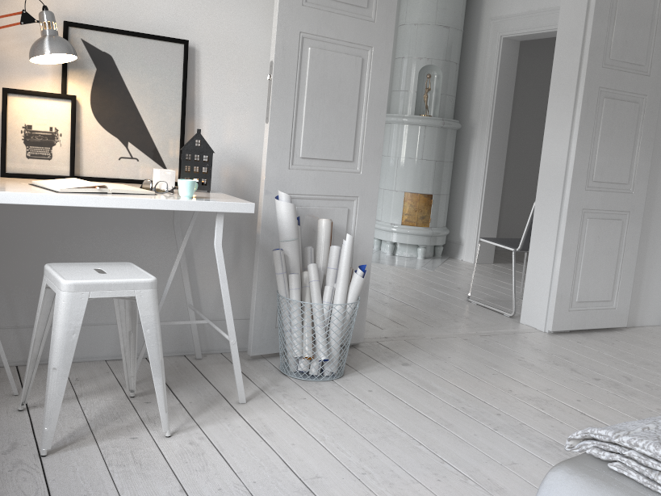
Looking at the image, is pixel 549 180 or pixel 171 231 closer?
pixel 171 231

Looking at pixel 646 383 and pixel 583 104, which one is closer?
pixel 646 383

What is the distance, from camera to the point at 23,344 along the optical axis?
9.78ft

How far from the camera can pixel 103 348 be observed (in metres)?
3.14

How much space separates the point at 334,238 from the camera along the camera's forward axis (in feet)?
11.3

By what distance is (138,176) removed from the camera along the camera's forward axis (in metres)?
2.99

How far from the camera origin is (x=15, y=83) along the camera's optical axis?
280 centimetres

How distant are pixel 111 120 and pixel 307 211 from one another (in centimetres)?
95

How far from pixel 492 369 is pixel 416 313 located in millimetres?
1090

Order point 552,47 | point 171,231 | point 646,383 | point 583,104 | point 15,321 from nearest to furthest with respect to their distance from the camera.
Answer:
point 15,321, point 171,231, point 646,383, point 583,104, point 552,47

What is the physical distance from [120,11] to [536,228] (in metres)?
2.73

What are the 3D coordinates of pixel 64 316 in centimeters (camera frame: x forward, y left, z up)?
(221, 81, -21)

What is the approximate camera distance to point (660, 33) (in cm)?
428

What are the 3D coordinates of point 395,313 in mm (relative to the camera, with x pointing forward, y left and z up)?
(4510, -413, -410)

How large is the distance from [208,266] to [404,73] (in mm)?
4006

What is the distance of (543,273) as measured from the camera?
14.3 ft

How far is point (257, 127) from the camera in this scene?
328 cm

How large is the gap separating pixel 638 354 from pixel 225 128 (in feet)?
8.61

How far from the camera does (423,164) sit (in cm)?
665

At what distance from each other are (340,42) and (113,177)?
1.19 metres

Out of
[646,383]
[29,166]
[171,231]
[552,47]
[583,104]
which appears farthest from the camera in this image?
[552,47]

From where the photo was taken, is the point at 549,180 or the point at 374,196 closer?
the point at 374,196

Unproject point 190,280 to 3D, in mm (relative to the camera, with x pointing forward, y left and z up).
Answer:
(3260, 635, -148)
